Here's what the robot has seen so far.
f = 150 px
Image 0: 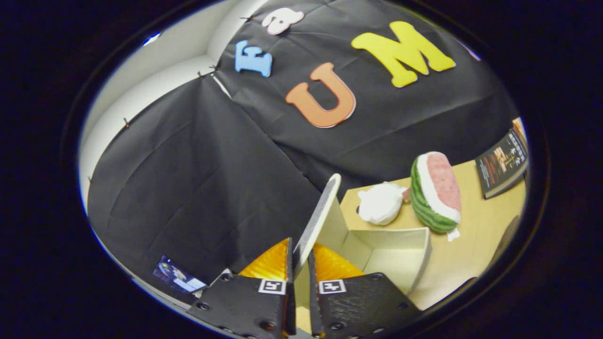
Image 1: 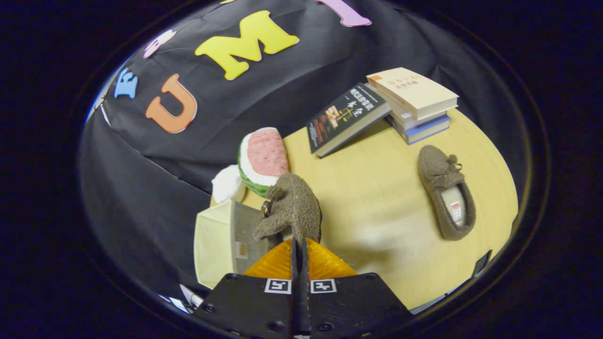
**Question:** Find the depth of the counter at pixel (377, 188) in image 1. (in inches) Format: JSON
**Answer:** {"answer_in": 12.8}

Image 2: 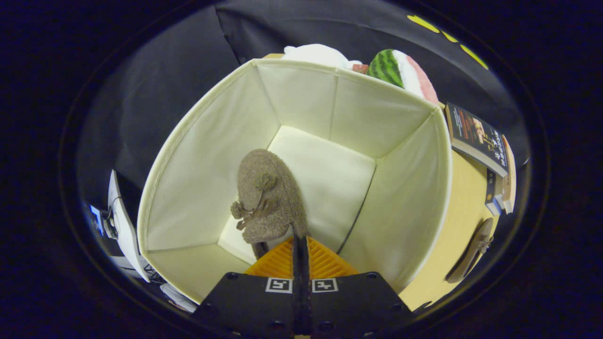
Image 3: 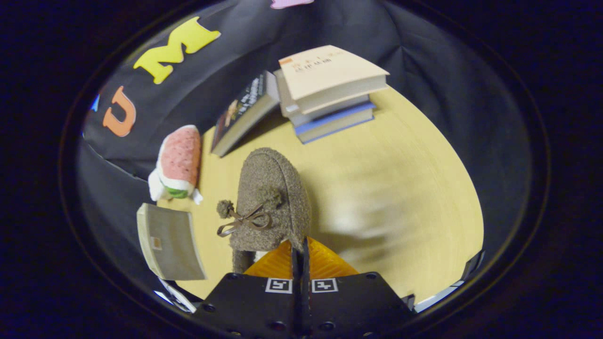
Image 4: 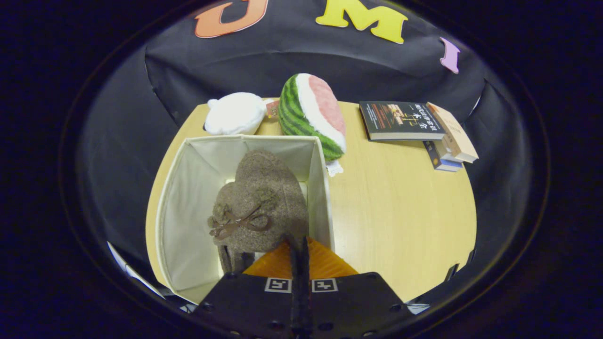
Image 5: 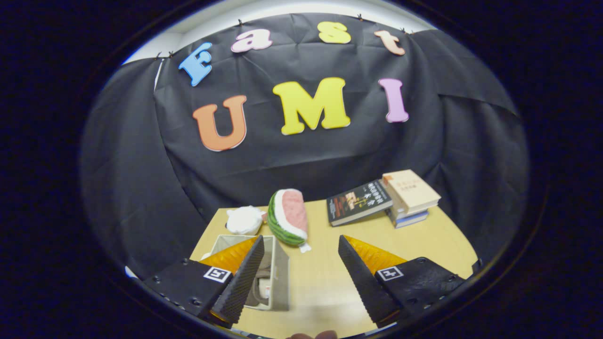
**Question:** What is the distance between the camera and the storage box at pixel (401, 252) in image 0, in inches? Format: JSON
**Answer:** {"answer_in": 11.8}

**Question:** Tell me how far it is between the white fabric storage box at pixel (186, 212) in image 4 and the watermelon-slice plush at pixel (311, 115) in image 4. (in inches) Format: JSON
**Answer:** {"answer_in": 11.2}

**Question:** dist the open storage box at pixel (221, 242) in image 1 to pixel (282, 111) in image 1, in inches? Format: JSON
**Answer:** {"answer_in": 25.2}

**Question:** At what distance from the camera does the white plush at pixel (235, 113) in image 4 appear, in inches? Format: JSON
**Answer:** {"answer_in": 11.6}

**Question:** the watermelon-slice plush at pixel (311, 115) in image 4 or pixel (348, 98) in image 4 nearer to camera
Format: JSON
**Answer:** {"answer": "watermelon-slice plush at pixel (311, 115) in image 4"}

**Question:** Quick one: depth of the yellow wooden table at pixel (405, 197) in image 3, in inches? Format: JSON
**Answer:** {"answer_in": 8.0}

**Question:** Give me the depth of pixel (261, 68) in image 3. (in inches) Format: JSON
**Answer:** {"answer_in": 17.1}

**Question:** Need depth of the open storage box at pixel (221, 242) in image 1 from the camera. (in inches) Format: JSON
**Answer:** {"answer_in": 14.2}

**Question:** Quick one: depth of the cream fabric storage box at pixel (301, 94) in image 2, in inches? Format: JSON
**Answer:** {"answer_in": 5.8}

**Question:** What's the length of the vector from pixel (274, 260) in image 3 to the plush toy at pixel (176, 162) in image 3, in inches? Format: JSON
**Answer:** {"answer_in": 17.9}

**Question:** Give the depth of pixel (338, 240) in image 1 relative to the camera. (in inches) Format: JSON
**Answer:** {"answer_in": 11.8}

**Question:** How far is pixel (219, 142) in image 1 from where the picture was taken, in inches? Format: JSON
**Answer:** {"answer_in": 27.3}

